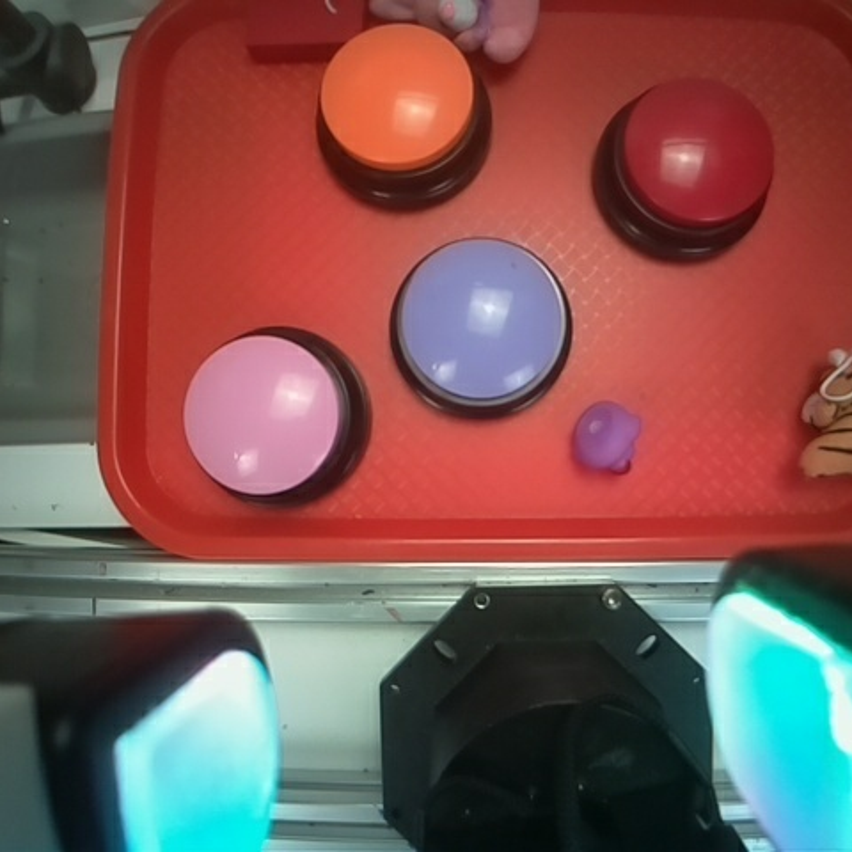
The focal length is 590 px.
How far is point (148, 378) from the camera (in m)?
0.270
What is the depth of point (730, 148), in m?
0.249
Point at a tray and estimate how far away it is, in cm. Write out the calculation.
Location: (135, 267)
Edge pixels: (514, 68), (514, 560)
Size in pixels = 560 - 68 = 492 px
Actual size ≈ 23.8 cm
Distance from the camera = focal length * actual size / size in pixels = 590 * 23.8 / 492 = 28.5 cm
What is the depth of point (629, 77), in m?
0.283
